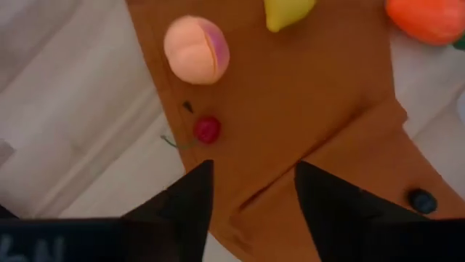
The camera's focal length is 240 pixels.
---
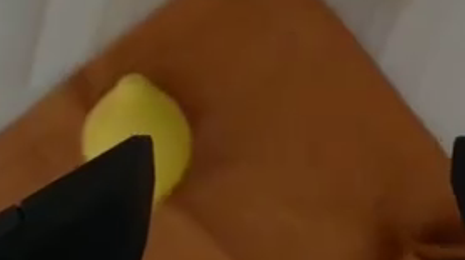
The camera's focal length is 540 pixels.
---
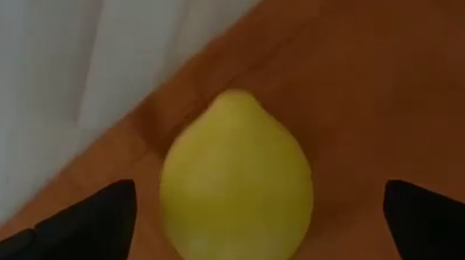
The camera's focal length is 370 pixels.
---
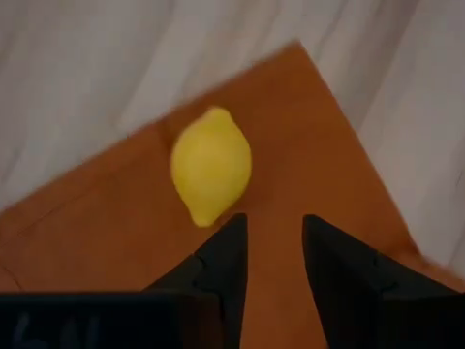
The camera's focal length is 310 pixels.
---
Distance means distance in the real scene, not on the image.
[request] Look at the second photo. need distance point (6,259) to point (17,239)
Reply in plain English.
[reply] 0.5 centimetres
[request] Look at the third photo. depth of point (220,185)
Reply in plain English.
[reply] Close to 9.0 centimetres.
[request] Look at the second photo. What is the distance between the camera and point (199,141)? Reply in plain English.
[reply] Looks like 24.5 centimetres.
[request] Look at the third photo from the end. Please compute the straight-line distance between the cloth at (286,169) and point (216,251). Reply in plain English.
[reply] Just about 5.6 centimetres.
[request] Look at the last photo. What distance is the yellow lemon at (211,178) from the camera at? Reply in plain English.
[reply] 15.7 centimetres.
